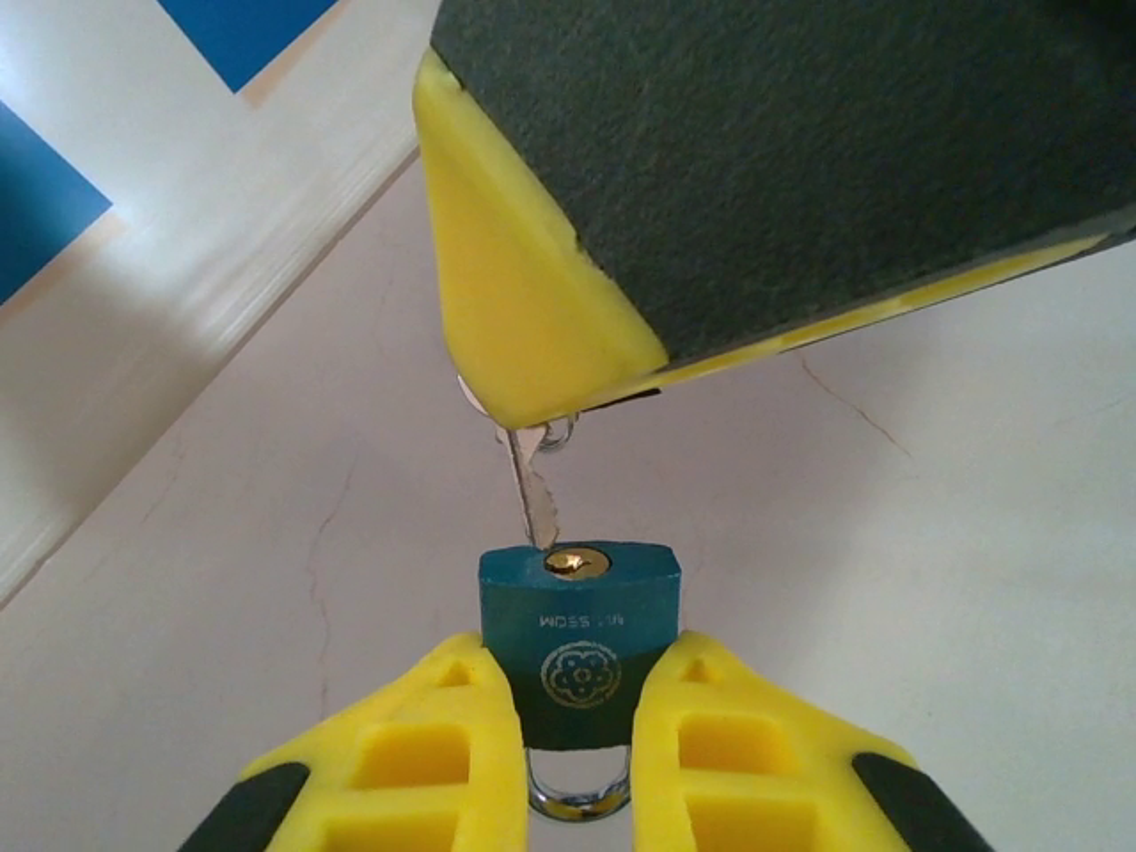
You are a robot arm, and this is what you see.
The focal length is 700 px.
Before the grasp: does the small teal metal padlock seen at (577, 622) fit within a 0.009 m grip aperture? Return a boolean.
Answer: false
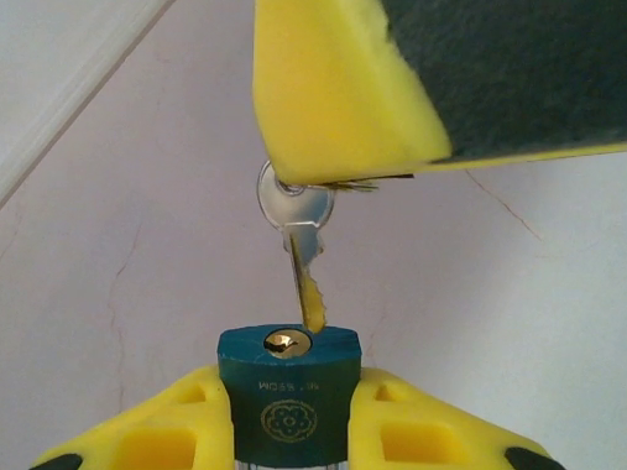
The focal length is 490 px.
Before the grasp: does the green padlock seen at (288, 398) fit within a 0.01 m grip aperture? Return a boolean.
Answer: false
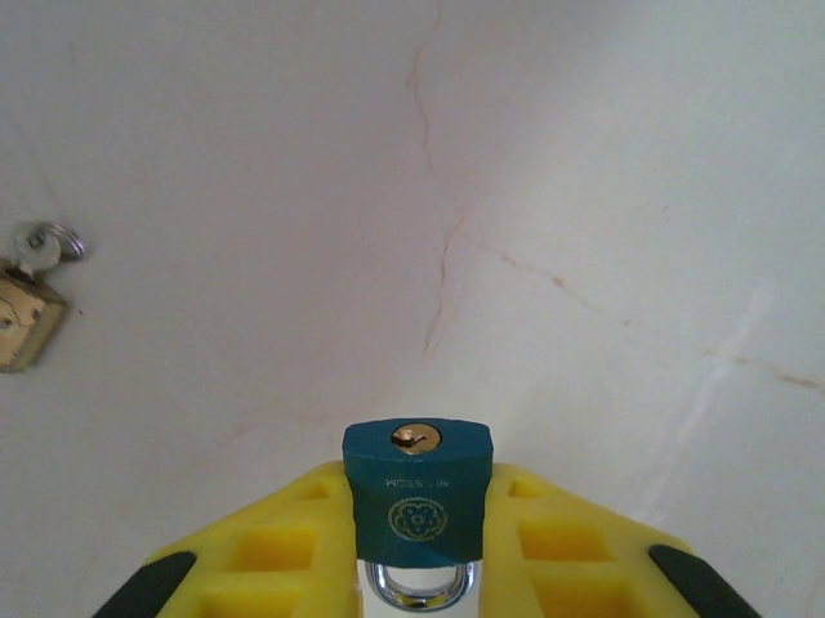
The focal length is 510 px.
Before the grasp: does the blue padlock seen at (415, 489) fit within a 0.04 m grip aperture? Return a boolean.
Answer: true
